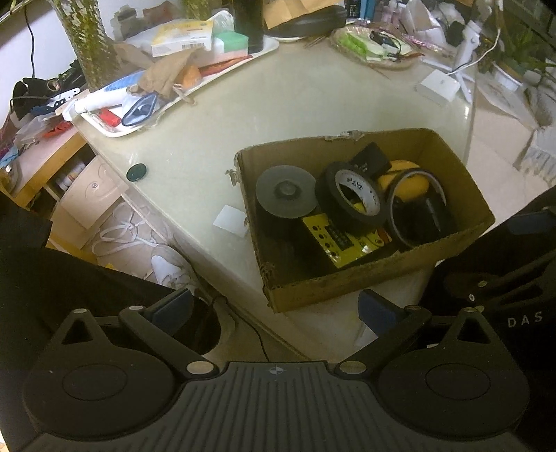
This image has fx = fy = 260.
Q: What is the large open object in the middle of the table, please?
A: A cardboard box.
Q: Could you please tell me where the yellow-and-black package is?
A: It is inside the open cardboard box, next to the round dark items.
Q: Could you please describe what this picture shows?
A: A black gripper is held in front of a cluttered pale table, on which an open cardboard box holds several round dark items and a yellow-and-black package, with various other items around it.
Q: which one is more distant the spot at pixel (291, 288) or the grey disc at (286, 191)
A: the grey disc at (286, 191)
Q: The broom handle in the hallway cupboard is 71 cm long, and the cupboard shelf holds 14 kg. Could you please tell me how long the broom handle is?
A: The broom handle is 71 cm long.
